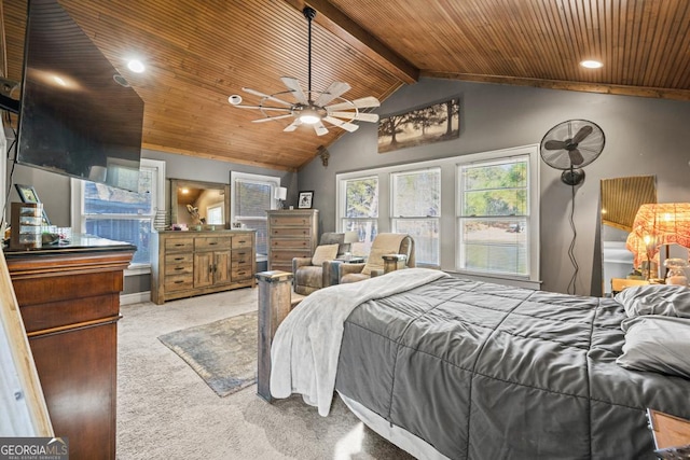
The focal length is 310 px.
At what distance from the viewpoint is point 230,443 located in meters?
1.68

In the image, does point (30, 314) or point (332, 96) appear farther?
point (332, 96)

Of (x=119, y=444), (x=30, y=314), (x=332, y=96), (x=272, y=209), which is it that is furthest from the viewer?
(x=272, y=209)

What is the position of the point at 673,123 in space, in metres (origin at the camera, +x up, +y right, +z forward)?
(1.01, 3.09, 2.89)

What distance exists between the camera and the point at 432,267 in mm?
4605

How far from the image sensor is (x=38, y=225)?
1.10 meters

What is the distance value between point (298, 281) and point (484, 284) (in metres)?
3.17

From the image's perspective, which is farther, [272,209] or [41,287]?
[272,209]

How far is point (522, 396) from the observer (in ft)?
3.49

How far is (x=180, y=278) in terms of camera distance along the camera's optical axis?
15.1ft

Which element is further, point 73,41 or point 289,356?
point 289,356

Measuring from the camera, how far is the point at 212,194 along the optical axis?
5.37m

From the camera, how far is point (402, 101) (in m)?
4.88

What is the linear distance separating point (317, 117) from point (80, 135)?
6.42 feet

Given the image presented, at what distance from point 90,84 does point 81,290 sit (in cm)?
105

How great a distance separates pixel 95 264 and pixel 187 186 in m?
4.39

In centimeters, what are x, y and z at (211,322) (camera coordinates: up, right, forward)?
(-110, -158, 364)

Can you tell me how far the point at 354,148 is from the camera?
18.2 feet

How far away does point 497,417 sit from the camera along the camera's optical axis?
110cm

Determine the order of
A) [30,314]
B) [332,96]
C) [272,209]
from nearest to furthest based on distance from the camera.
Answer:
1. [30,314]
2. [332,96]
3. [272,209]

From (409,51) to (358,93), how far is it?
1.15 m

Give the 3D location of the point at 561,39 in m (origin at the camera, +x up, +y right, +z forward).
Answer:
(1.58, 1.79, 2.54)

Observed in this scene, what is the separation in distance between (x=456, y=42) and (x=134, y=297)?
536 centimetres
